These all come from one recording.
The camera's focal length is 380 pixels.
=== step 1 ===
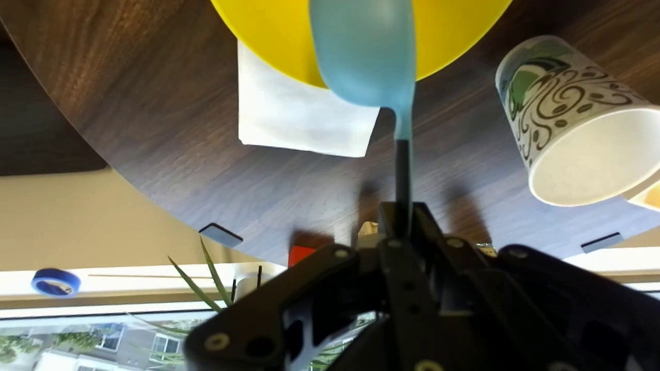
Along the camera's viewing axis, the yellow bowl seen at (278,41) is 24 cm out.
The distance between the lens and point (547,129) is 24 cm.
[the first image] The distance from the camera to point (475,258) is 12 cm.
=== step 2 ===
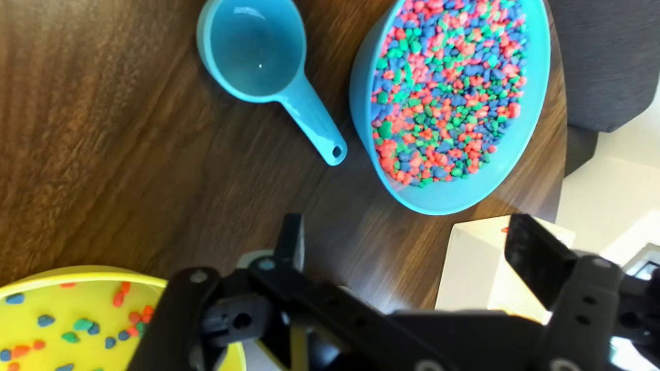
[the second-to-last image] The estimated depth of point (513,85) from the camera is 29 cm.
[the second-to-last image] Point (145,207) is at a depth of 93 cm.
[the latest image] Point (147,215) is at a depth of 24 cm.
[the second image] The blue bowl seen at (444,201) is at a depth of 29 cm.
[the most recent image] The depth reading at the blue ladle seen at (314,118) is 26 cm.
